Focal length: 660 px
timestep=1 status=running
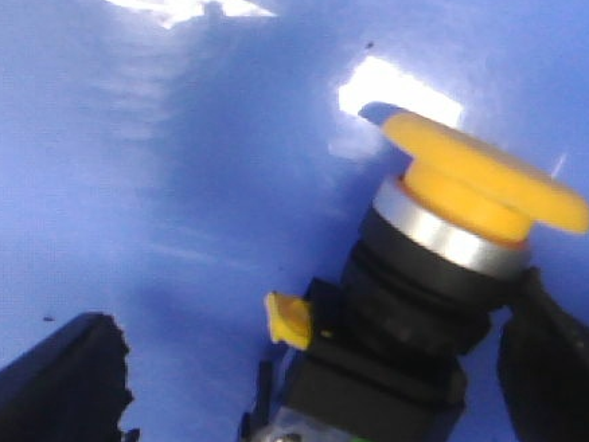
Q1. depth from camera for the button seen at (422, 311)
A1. 11.0 cm.

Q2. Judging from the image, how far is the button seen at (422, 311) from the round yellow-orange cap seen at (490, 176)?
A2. 2.5 cm.

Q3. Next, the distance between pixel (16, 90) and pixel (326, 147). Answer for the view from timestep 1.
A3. 6.0 cm.

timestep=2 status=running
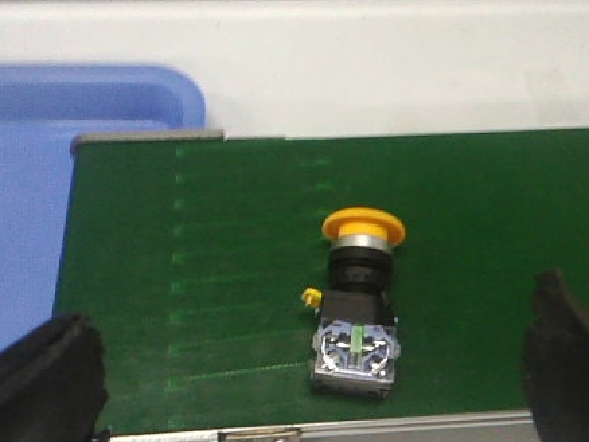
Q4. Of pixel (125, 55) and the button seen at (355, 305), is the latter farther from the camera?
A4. No.

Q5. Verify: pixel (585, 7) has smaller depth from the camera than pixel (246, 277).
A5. No.

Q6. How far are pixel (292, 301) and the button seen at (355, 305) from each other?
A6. 3.5 cm.

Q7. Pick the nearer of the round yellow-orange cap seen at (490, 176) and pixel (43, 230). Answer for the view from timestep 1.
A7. The round yellow-orange cap seen at (490, 176).

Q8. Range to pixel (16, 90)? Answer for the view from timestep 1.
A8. 12.7 cm.

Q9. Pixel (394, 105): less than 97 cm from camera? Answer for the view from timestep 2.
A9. Yes.

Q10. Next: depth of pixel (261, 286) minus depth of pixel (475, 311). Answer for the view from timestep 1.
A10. 2.5 cm.

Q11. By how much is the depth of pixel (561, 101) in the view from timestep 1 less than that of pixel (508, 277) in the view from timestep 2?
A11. 18.6 cm.

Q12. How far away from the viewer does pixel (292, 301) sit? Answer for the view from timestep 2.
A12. 30.7 cm.

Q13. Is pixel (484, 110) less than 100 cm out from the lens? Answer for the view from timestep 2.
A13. Yes.

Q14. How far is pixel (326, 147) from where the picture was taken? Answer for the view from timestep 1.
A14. 13.1 cm.

